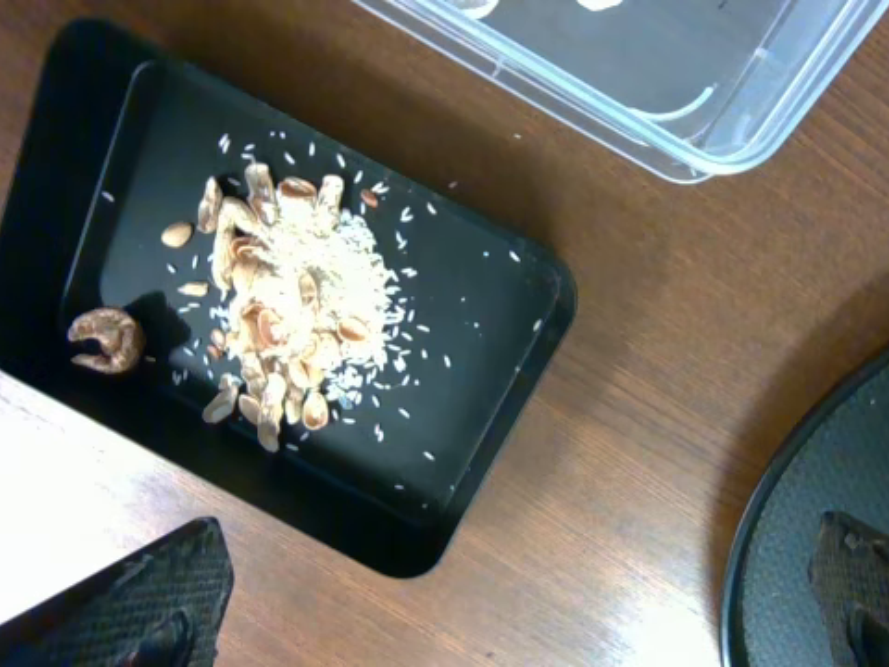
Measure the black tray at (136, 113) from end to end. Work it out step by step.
Real size ≈ 26.9 cm
Edge pixels: (15, 179), (505, 432)
Size in pixels = √((505 − 15)² + (432 − 179)²) = 551 px
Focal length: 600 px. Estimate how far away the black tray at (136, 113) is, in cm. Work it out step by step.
Distance from the camera = focal length × real size / size in pixels = 600 × 26.9 / 551 = 29.3 cm
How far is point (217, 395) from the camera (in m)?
0.338
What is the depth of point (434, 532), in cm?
34.0
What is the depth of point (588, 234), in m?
0.302
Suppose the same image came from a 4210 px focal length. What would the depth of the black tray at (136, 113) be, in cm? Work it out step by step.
Distance from the camera = focal length × real size / size in pixels = 4210 × 26.9 / 551 = 205.5 cm
